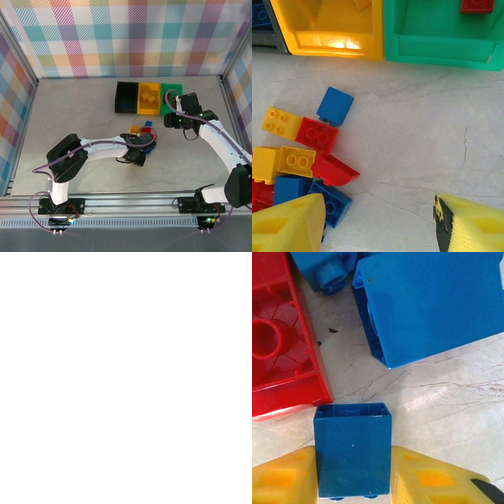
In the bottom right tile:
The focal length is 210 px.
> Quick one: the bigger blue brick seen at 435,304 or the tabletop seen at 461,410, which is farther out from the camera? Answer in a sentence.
Of the tabletop seen at 461,410 and the bigger blue brick seen at 435,304, the more distant from the viewpoint is the tabletop.
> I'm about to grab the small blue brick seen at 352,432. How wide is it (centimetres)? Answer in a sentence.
Side to side, the width of the small blue brick seen at 352,432 is about 3.0 cm.
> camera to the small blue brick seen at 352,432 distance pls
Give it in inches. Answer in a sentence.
The z-distance from the camera to the small blue brick seen at 352,432 is 3.3 in.
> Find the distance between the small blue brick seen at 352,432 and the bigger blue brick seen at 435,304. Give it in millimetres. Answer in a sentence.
As the crow flies, the small blue brick seen at 352,432 to the bigger blue brick seen at 435,304 is 54 mm.
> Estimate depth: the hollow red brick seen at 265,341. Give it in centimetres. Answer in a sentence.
The hollow red brick seen at 265,341 has a depth from the camera of 7.3 cm.
